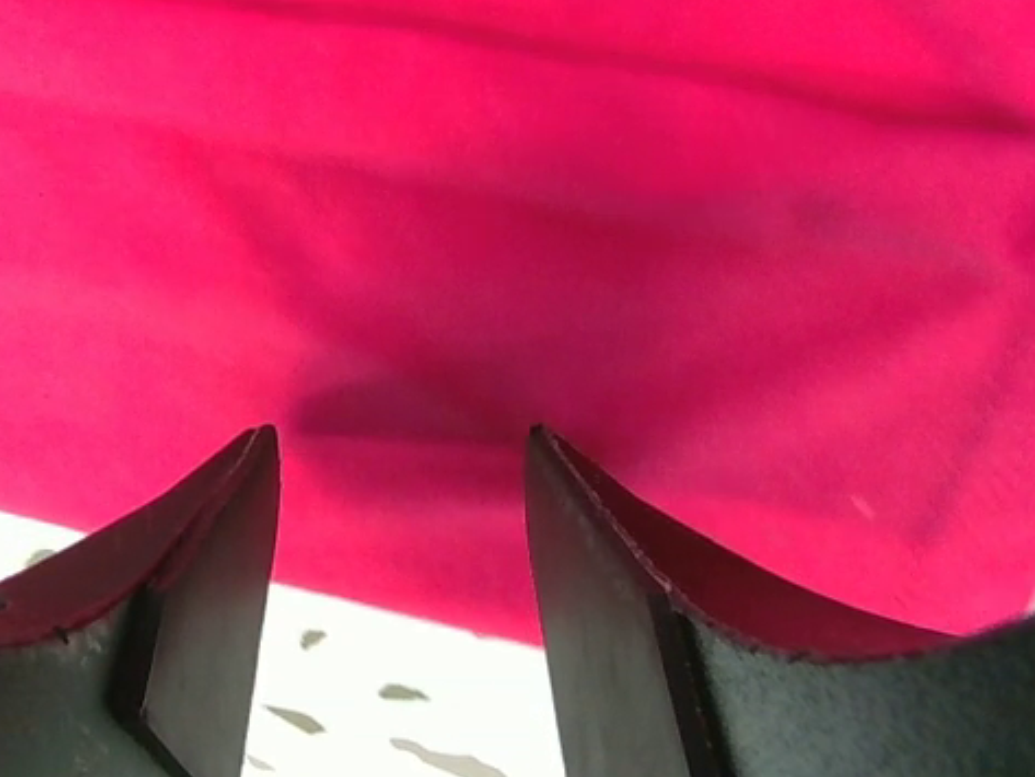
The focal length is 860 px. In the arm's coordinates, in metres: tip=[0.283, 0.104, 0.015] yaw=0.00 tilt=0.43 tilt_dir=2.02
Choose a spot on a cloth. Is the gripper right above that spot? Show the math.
Cloth: pixel (130, 134)
Going straight down, the gripper lands at: (406, 426)
Error right in the picture ≈ -0.044 m
Error up in the picture ≈ 0.052 m
Picture right, in the arm's axes = (cos(yaw), sin(yaw)) = (cos(0.00), sin(0.00)) = (1.000, 0.000)
Picture up, in the arm's axes = (-sin(yaw), cos(yaw)) = (0.000, 1.000)
Move = error right · picture right + error up · picture up = -0.044 · (1.000, 0.000) + 0.052 · (0.000, 1.000) = (-0.044, 0.052) m
Target = tip + move = (0.283, 0.104) + (-0.044, 0.052) = (0.239, 0.156) m
Length of the move = √((-0.044)² + 0.052²) = 0.068 m
Lined up (within 0.02 m)? 0.068 ≥ 0.02, so no
